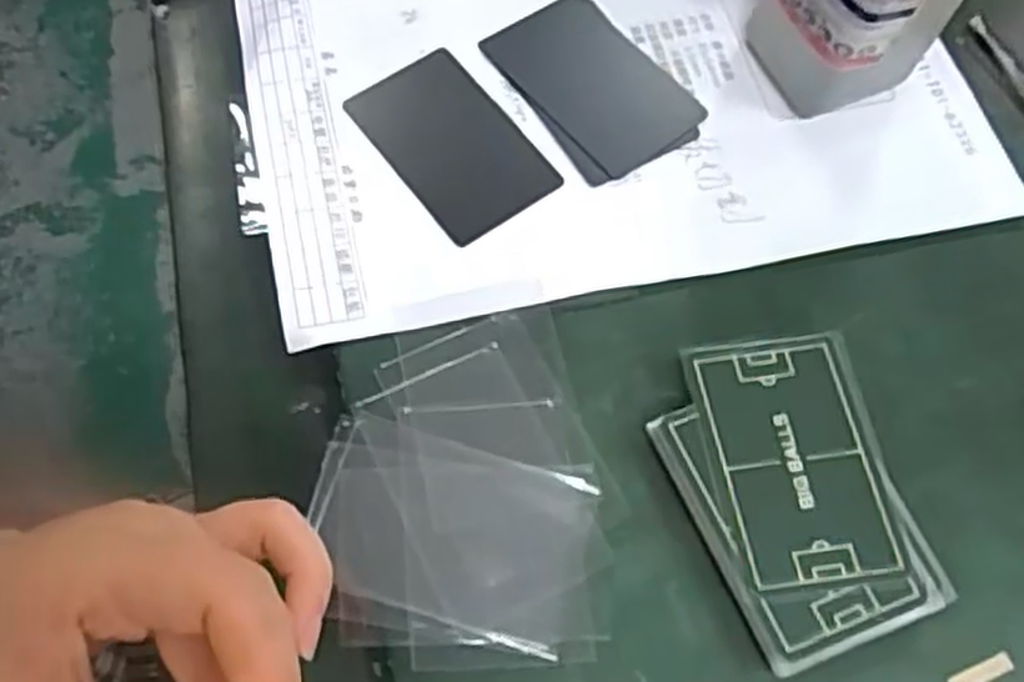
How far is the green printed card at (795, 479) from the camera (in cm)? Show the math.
Opposite edges: (756, 342), (836, 586)
True size ≈ 8.6 cm
Apparent size = √((836 − 756)² + (586 − 342)²) = 257 px
Focal length ≈ 910 px
Depth = focal length × true size ÷ apparent size = 910 × 8.6 ÷ 257 = 30.5 cm
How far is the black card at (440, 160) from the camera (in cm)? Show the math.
Opposite edges: (394, 72), (513, 217)
True size ≈ 7.6 cm
Apparent size = √((513 − 394)² + (217 − 72)²) = 188 px
Depth = focal length × true size ÷ apparent size = 910 × 7.6 ÷ 188 = 36.8 cm
